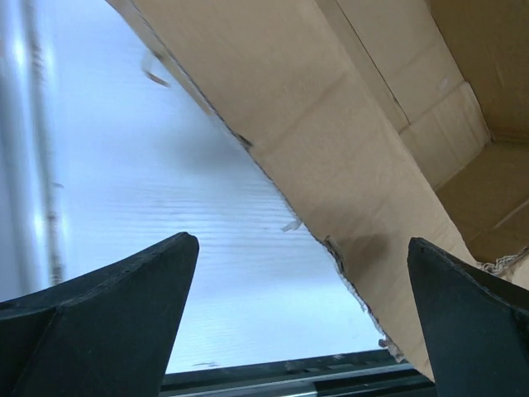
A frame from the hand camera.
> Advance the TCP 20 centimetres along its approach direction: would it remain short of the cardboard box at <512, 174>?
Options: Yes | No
No
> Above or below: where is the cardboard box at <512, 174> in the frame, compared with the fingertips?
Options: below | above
above
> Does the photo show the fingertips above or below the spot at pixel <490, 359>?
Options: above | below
above
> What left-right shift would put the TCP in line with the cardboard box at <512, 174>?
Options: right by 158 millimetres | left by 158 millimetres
right by 158 millimetres
